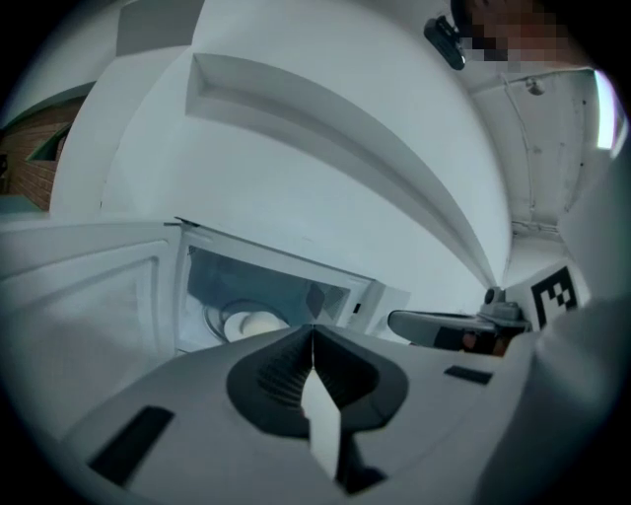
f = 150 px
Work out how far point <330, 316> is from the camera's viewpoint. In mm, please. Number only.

295

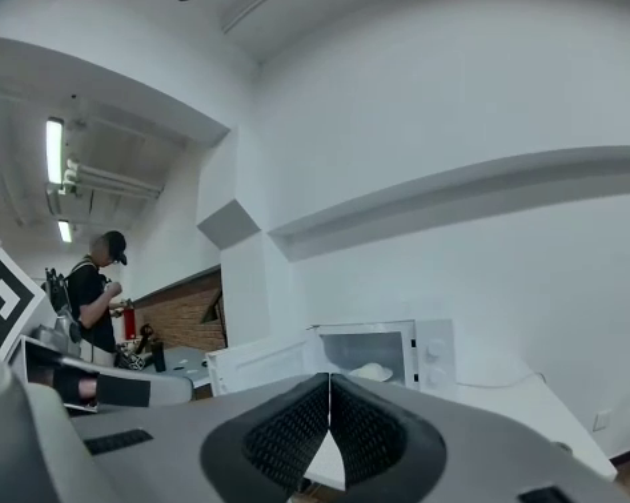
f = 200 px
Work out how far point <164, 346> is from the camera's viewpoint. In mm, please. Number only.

2266

